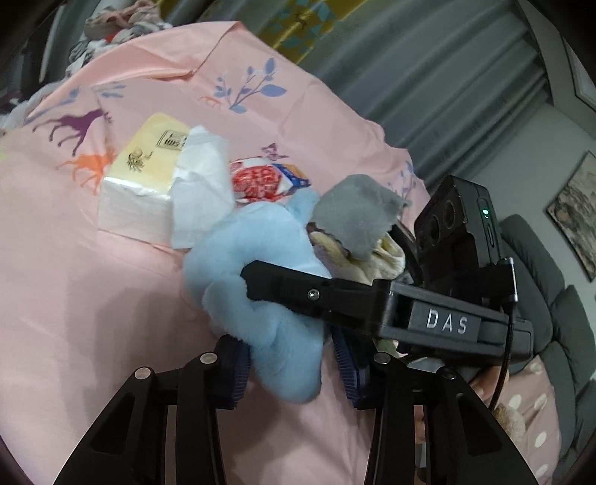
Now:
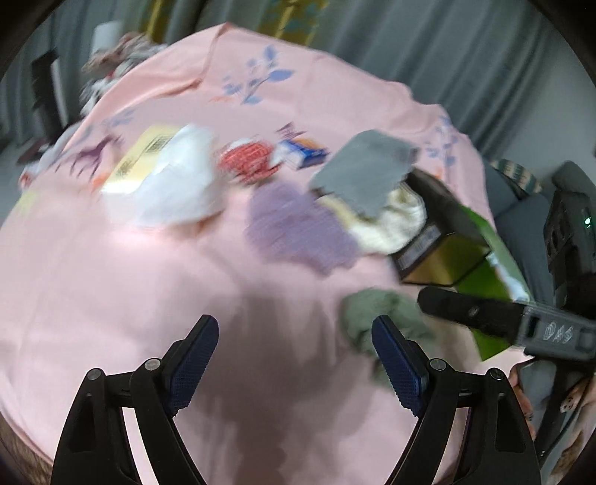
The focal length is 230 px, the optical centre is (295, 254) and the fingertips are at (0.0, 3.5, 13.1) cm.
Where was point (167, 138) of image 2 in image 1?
[181, 135]
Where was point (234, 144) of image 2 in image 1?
[247, 162]
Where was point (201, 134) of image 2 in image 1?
[222, 143]
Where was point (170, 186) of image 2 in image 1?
[203, 202]
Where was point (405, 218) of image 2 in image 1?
[389, 264]
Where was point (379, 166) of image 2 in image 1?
[369, 212]
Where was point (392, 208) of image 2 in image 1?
[379, 254]
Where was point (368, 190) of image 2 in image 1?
[359, 234]
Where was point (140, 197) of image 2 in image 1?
[172, 206]
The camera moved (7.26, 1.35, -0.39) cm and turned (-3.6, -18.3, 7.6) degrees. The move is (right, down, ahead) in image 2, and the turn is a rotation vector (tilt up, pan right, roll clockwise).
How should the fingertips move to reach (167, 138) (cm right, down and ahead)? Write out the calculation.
Match in image 1: (181, 135)
Lens distortion: too large to triangulate
Depth by eye ≈ 18.0 cm
Right of the camera ≈ -12.7 cm
Down from the camera ≈ -11.5 cm
Offset = (right, down, depth) − fingertips = (-12.7, -11.5, 18.0) − (0.0, 3.5, 13.1) = (-12.7, -15.0, 4.9) cm
Between the fingers? no
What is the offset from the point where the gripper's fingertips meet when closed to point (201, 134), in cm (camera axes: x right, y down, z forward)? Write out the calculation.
Match in image 1: (222, 143)
Lens distortion: too large to triangulate
Depth by eye ≈ 19.1 cm
Right of the camera ≈ -9.3 cm
Down from the camera ≈ -11.8 cm
Offset = (right, down, depth) − fingertips = (-9.3, -11.8, 19.1) − (0.0, 3.5, 13.1) = (-9.3, -15.3, 6.0) cm
Between the fingers? no
